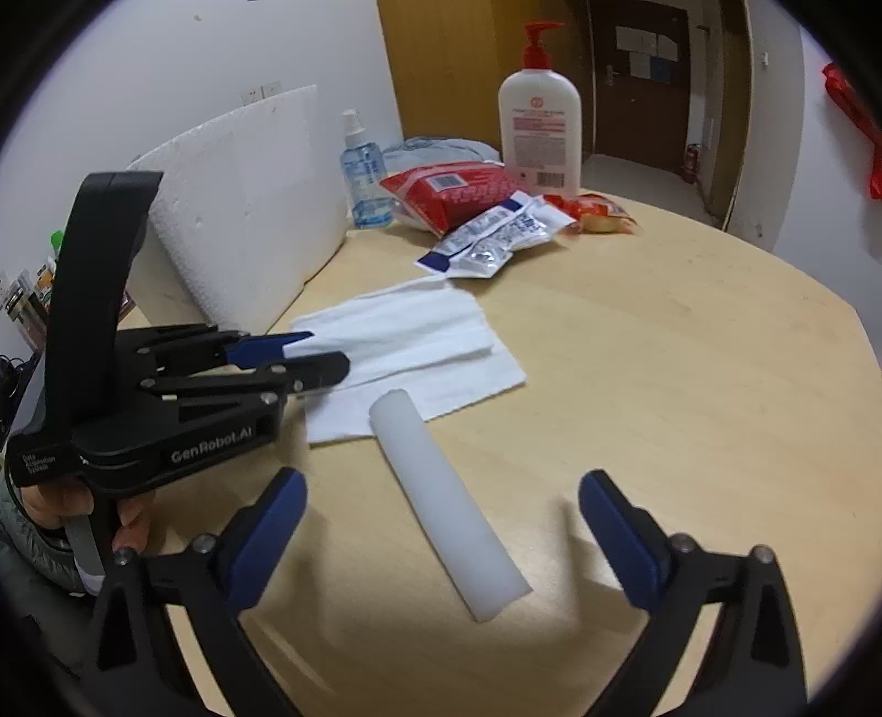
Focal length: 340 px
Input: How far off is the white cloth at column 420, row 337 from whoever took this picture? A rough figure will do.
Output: Approximately 7 in
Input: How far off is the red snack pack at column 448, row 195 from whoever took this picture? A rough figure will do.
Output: Approximately 10 in
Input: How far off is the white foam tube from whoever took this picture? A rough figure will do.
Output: Approximately 4 in
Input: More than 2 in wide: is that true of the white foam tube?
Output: No
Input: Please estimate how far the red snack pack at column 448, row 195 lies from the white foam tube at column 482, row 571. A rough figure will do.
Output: Approximately 10 in
